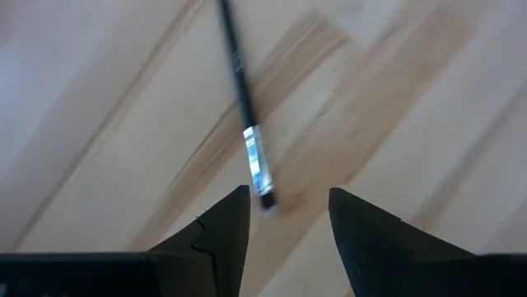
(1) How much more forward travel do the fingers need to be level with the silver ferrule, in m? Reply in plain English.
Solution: About 0.053 m, forward only.
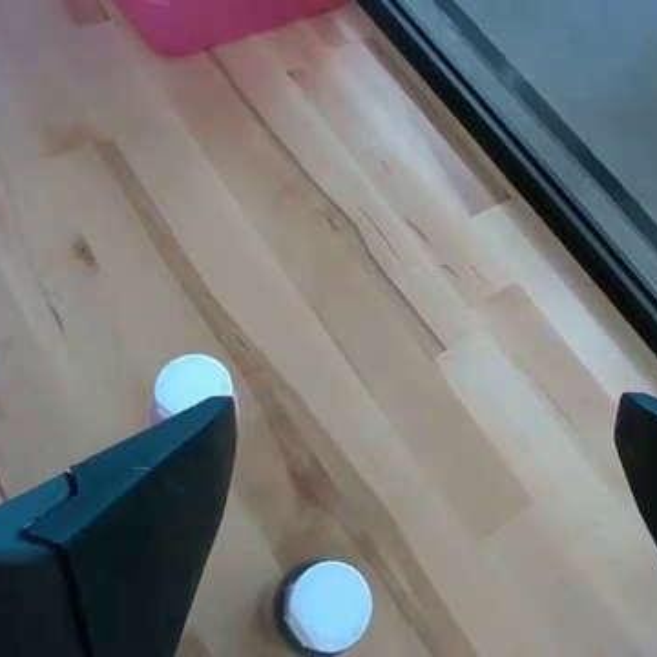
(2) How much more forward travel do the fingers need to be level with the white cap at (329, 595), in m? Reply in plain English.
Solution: About 0.051 m, forward only.
